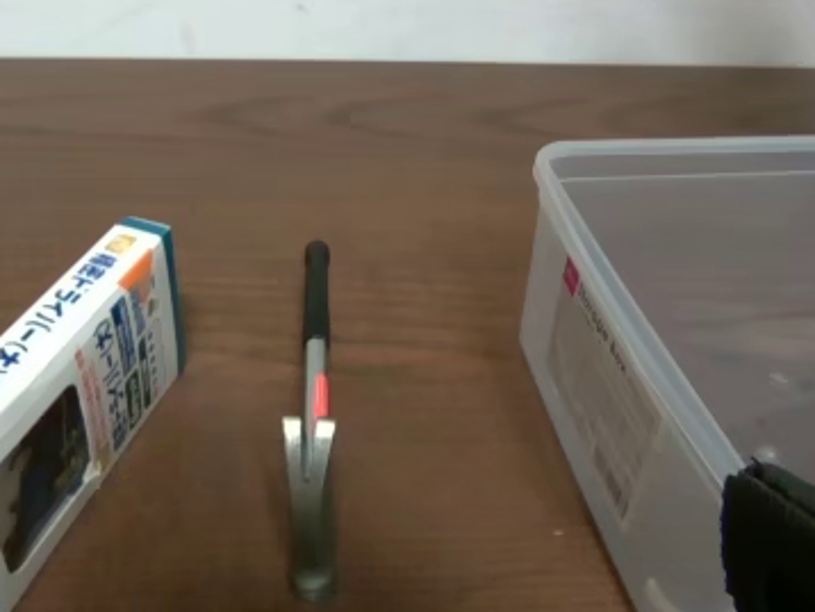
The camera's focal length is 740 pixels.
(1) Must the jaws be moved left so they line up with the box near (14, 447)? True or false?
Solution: true
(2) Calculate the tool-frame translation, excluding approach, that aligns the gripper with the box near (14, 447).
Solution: 0.100 metres left, 0.077 metres down
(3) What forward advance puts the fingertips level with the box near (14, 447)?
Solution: 0.097 metres
